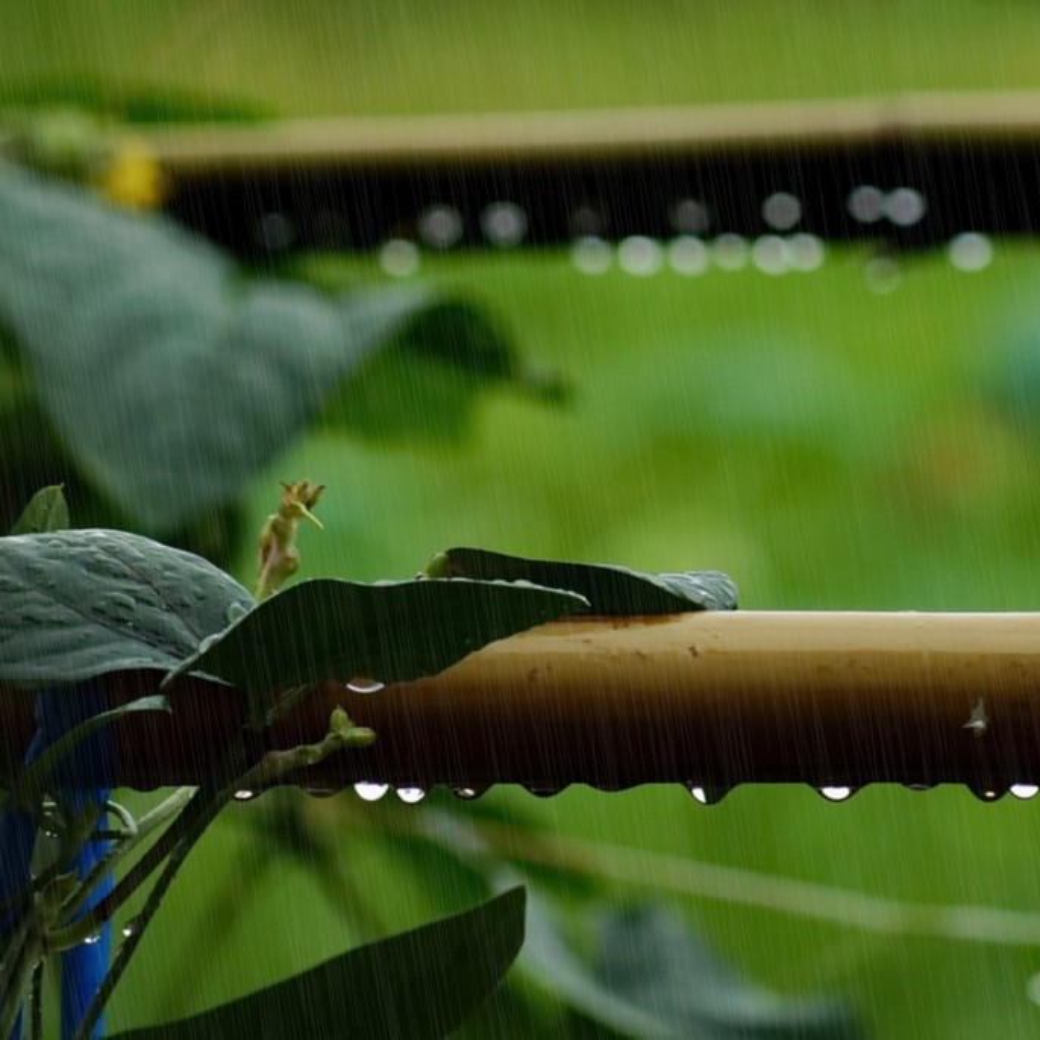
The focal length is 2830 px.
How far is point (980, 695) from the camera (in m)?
0.701
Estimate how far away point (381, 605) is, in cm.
63.7
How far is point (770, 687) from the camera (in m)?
0.696
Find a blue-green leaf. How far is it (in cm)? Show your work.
Pixel: (366, 632)
Endpoints: (170, 673), (581, 596)
Span in pixels = √((581 − 170)² + (673 − 596)²) = 418 px
Physical span ≈ 9.5 cm
Distance = focal length × physical span ÷ span in pixels = 2830 × 9.5 ÷ 418 = 64.3 cm
